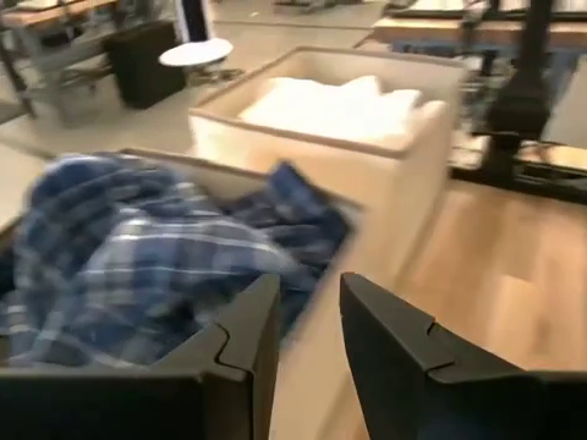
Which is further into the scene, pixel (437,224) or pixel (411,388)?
It's pixel (437,224).

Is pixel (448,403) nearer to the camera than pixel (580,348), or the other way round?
Pixel (448,403), it seems.

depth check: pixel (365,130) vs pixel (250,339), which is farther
Pixel (365,130).

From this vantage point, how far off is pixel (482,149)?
The camera is 73.6 centimetres from pixel (482,149).

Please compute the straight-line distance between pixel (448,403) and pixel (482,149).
Straight line: 77.0 centimetres.

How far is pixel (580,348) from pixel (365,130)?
Around 33.9 centimetres.

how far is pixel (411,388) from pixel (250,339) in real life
roughly 2.8 centimetres

